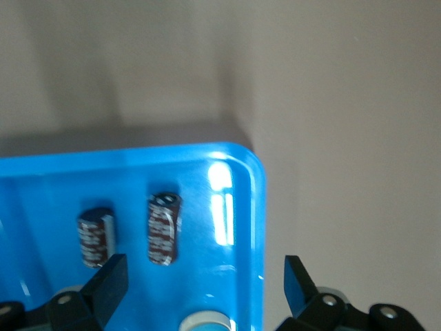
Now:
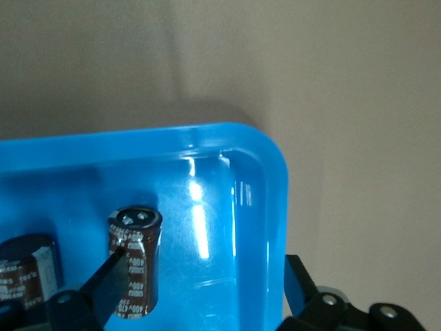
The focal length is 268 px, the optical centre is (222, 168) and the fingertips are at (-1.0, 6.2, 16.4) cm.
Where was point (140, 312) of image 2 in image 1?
[168, 260]
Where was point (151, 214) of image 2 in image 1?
[175, 198]
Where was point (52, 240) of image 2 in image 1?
[112, 211]
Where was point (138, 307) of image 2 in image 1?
[167, 257]
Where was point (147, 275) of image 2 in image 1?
[173, 237]
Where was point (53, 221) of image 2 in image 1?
[112, 200]
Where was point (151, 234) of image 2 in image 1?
[175, 211]
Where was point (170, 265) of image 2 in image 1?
[187, 234]
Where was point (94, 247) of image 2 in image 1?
[139, 218]
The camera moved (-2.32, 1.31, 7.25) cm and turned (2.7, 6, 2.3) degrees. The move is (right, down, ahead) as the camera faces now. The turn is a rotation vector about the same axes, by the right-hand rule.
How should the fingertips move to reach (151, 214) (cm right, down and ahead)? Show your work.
In image 1: (175, 198)
Lens distortion: small
Without the rotation = (175, 198) rotated by (-2.7, -6, -2.3) degrees = (147, 214)
Disparity in x = 147 - 151 = -4 px, too small to triangulate
Estimated depth: about 15.6 cm
Right of the camera = (x - centre x) * depth / focal length = (151 - 222) * 15.6 / 268 = -4.1 cm
Down from the camera = (y - centre y) * depth / focal length = (214 - 168) * 15.6 / 268 = 2.7 cm
Offset = (right, down, depth) - fingertips = (-4.1, 2.7, 15.6) - (-1.0, 6.2, 16.4) = (-3.1, -3.5, -0.8) cm
Would the fingertips close on that exact spot? no
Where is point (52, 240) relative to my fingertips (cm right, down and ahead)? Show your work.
In image 1: (112, 211)
Lens distortion: small
Without the rotation = (112, 211) rotated by (-2.7, -6, -2.3) degrees = (79, 232)
Disparity in x = 79 - 52 = 27 px
Pixels from centre = 79 - 222 = -143 px
Depth = (focal length * move right - pixels from centre * move ahead) / disparity = (268 * (-2.32) - (-143) * 7.25) / 27 = (-621.76 - (-1036.75)) / 27 = 414.99 / 27 = 15.4 cm
Right of the camera: about -9.9 cm
Down from the camera: about 4.2 cm
Offset = (right, down, depth) - fingertips = (-9.9, 4.2, 15.4) - (-1.0, 6.2, 16.4) = (-8.9, -2.0, -1.0) cm
Would the fingertips close on that exact spot? no
